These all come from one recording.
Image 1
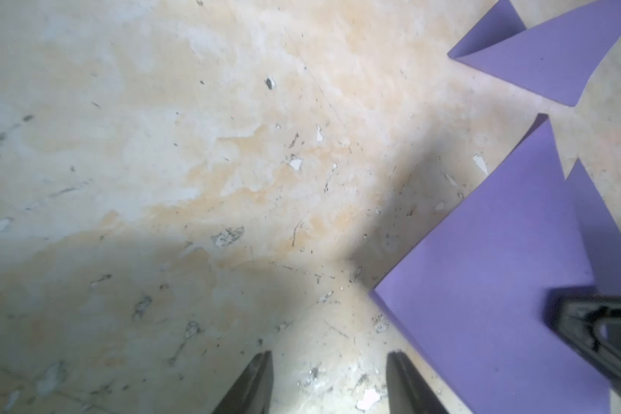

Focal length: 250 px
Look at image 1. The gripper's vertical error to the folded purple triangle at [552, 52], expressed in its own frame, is 112 millimetres up.
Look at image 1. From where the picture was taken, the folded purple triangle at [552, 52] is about 232 millimetres away.
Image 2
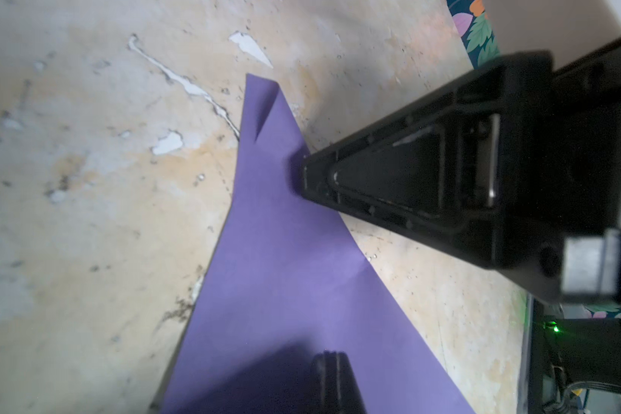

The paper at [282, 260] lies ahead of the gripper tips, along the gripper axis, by 17 millimetres.
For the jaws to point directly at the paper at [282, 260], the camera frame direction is up.
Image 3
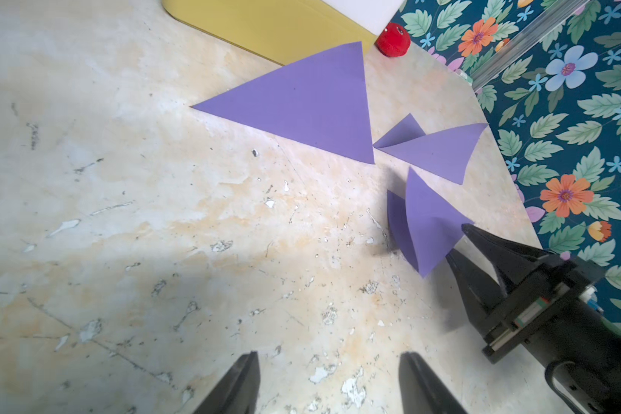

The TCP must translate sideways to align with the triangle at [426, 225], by 98 millimetres to the right.
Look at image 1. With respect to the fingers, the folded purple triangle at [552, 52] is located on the right.
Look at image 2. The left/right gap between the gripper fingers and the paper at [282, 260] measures 20 millimetres to the left.
